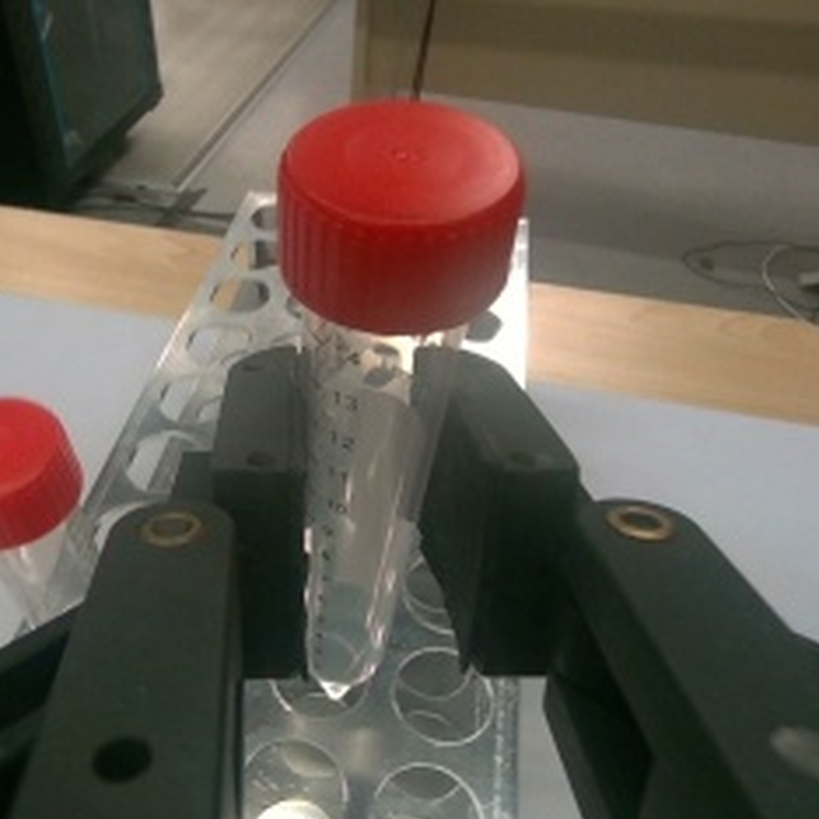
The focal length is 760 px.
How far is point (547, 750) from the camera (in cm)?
21.1
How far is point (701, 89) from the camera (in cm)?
123.4
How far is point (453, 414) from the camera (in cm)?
8.5
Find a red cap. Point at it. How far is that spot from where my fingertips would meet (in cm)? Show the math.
Where the fingertips would meet: pixel (367, 464), depth ≈ 11.2 cm
Red cap: pixel (397, 169), depth ≈ 5.4 cm
Ahead = object depth - fingertip depth = 5.4 - 11.2 = -5.8 cm
Right of the fingertips ≈ -0.2 cm
Down from the fingertips ≈ -2.4 cm
Distance = sqrt(ahead^2 + right^2 + down^2) = sqrt((-5.8)^2 + (-0.2)^2 + (-2.4)^2) = 6.3 cm
